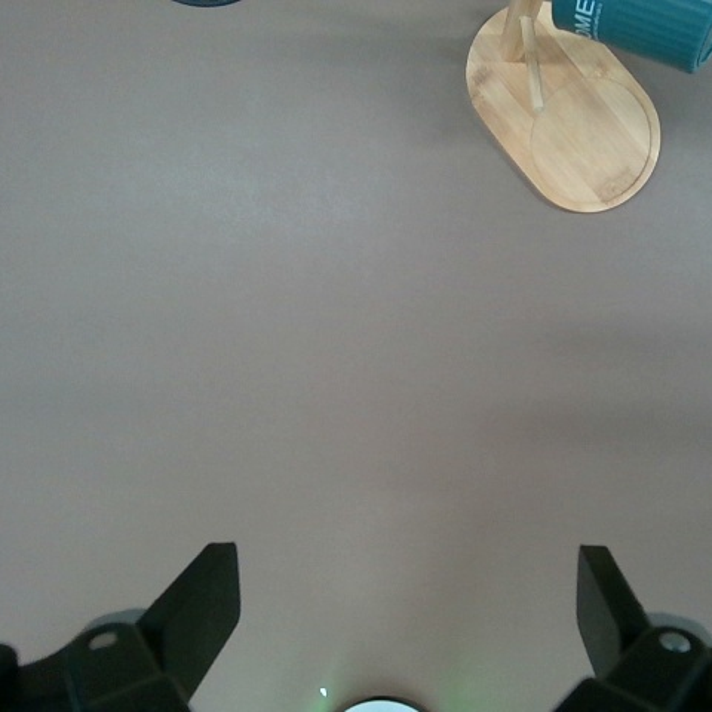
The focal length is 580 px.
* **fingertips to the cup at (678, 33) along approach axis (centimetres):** 19.1
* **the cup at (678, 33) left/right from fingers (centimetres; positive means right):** 14.8
